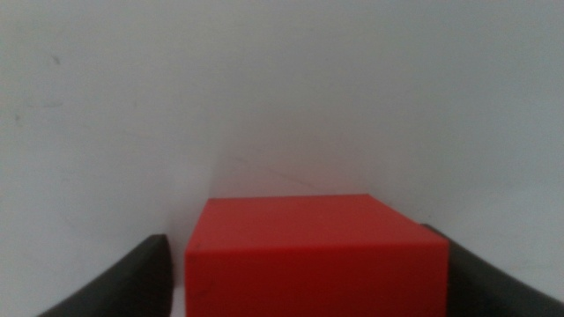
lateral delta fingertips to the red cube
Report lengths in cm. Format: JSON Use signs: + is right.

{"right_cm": 0.2}

